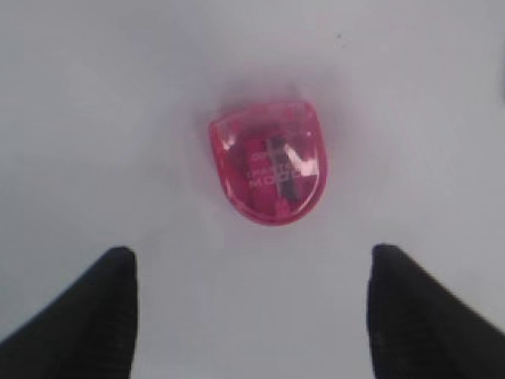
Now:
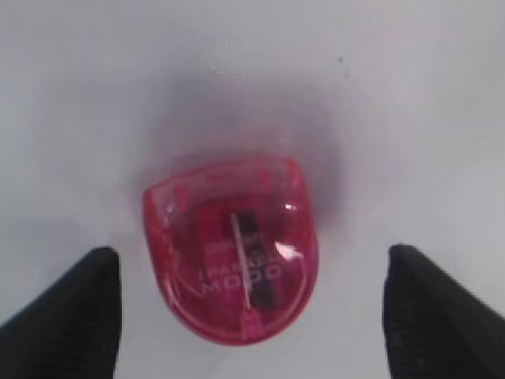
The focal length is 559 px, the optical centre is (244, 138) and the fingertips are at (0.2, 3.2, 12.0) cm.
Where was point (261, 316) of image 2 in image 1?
[289, 205]
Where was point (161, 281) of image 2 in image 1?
[223, 182]
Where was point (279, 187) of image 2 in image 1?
[299, 119]
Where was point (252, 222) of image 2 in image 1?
[281, 140]
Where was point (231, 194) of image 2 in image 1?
[267, 123]
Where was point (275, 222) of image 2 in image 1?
[296, 141]
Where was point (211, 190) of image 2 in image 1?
[253, 121]
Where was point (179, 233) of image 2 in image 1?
[233, 148]
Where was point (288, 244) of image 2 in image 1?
[307, 157]
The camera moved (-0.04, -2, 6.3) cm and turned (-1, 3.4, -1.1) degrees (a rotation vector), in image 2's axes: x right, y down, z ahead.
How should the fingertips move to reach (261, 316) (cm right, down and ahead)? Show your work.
Same point in image 1: (289, 205)
Lens distortion: small
Without the rotation = (289, 205) rotated by (1, -3.4, 1.1) degrees = (254, 195)
Parallax in y = 195 - 316 = -121 px
Pixels from centre = 195 - 138 = 57 px
Depth = (focal length × move down - pixels from centre × move ahead) / parallax = (559 × (-2) - 57 × 6.3) / (-121) = (-1118 - 359.1) / (-121) = -1477.1 / (-121) = 12.2 cm
Right of the camera = (x - centre x) × depth / focal length = (261 - 244) × 12.2 / 559 = 0.4 cm
Down from the camera = (y - centre y) × depth / focal length = (316 - 138) × 12.2 / 559 = 3.9 cm
Offset = (right, down, depth) - fingertips = (0.4, 3.9, 12.2) - (0.2, 3.2, 12.0) = (0.2, 0.7, 0.2) cm
Is that point where the fingertips would close? yes
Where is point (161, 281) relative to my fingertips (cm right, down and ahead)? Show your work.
Same point in image 1: (223, 182)
Lens distortion: small
Without the rotation = (223, 182) rotated by (1, -3.4, 1.1) degrees = (189, 172)
Parallax in y = 172 - 281 = -109 px
Pixels from centre = 172 - 138 = 34 px
Depth = (focal length × move down - pixels from centre × move ahead) / parallax = (559 × (-2) - 34 × 6.3) / (-109) = (-1118 - 214.2) / (-109) = -1332.2 / (-109) = 12.2 cm
Right of the camera = (x - centre x) × depth / focal length = (161 - 244) × 12.2 / 559 = -1.8 cm
Down from the camera = (y - centre y) × depth / focal length = (281 - 138) × 12.2 / 559 = 3.1 cm
Offset = (right, down, depth) - fingertips = (-1.8, 3.1, 12.2) - (0.2, 3.2, 12.0) = (-2.0, -0.1, 0.2) cm
Is that point where the fingertips would close? maybe
